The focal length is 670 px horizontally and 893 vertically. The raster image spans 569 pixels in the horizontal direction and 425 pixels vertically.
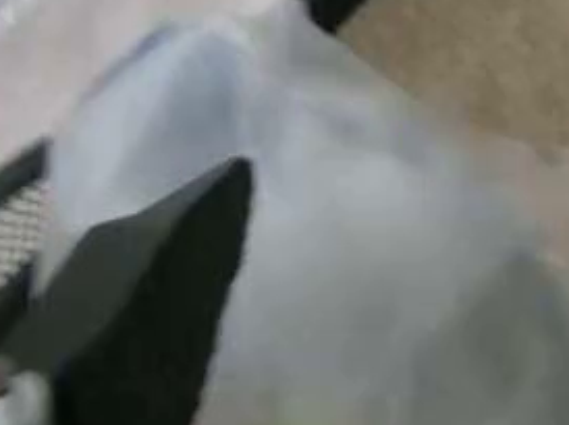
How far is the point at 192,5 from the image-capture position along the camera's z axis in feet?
1.523

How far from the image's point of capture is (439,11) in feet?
1.771

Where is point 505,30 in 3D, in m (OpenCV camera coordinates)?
(0.177, -0.110, 0.516)

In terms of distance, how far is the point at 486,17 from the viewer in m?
0.526

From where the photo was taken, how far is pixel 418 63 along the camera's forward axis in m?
0.525

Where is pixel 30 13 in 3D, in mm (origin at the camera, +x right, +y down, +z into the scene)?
(-133, -81, 397)

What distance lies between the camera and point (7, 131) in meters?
0.425

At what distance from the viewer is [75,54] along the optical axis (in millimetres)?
431

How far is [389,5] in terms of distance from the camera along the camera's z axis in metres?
0.554

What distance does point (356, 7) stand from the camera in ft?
1.821

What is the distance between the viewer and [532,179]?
1.507 ft
